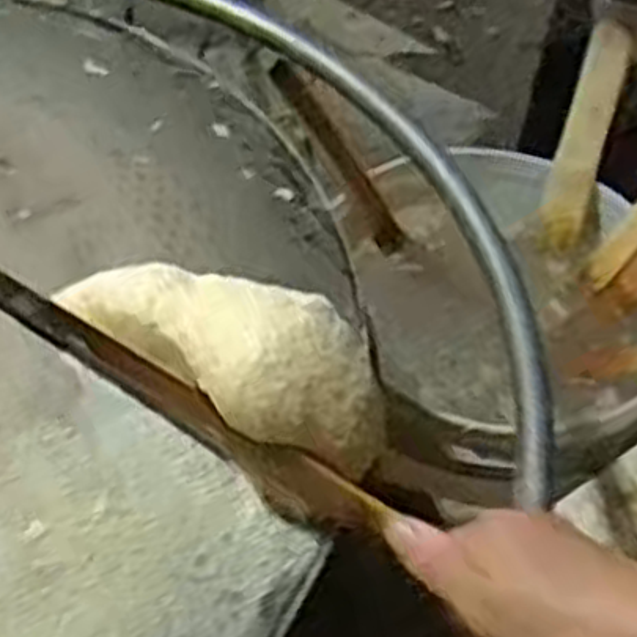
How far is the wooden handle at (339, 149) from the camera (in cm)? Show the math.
Endpoints: (278, 61), (399, 252)
Actual size ≈ 18.0 cm
Apparent size = √((399 − 278)² + (252 − 61)²) = 226 px
Focal length ≈ 1120 px
Depth = focal length × actual size / apparent size = 1120 × 18.0 / 226 = 89.2 cm
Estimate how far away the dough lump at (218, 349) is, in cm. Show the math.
Endpoints: (95, 273), (372, 468)
Actual size ≈ 15.9 cm
Apparent size = √((372 − 95)² + (468 − 273)²) = 339 px
Depth = focal length × actual size / apparent size = 1120 × 15.9 / 339 = 52.5 cm
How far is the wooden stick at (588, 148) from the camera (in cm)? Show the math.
Endpoints: (613, 17), (556, 253)
Actual size ≈ 19.4 cm
Apparent size = √((613 − 556)² + (253 − 17)²) = 243 px
Depth = focal length × actual size / apparent size = 1120 × 19.4 / 243 = 89.4 cm
